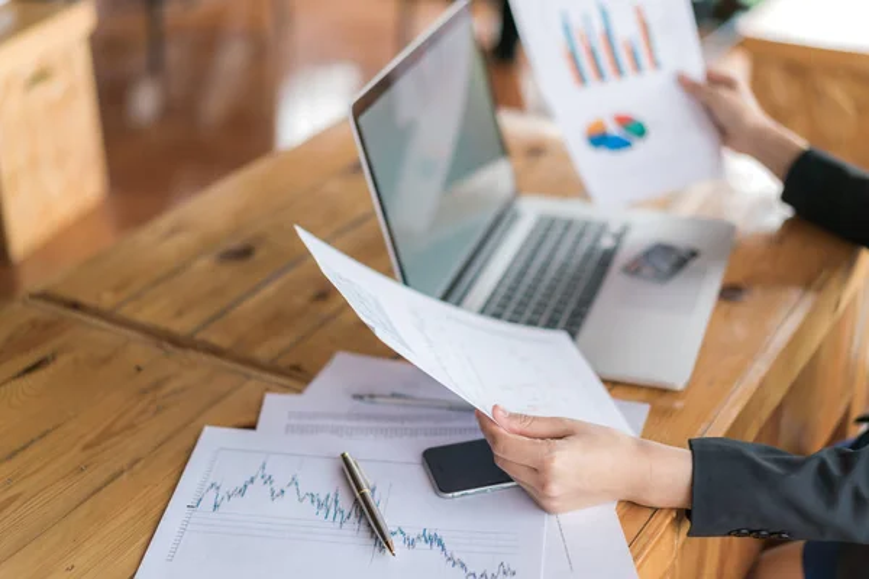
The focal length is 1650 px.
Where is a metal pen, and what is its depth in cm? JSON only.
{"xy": [367, 501], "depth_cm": 129.6}
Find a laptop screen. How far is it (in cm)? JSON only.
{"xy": [436, 155], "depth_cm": 157.8}
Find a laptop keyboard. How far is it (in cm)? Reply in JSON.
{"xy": [555, 274], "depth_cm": 164.6}
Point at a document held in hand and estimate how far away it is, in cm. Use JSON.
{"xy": [474, 346], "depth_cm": 141.5}
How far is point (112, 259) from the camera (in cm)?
164.9
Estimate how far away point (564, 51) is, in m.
1.678
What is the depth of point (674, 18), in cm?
171.4
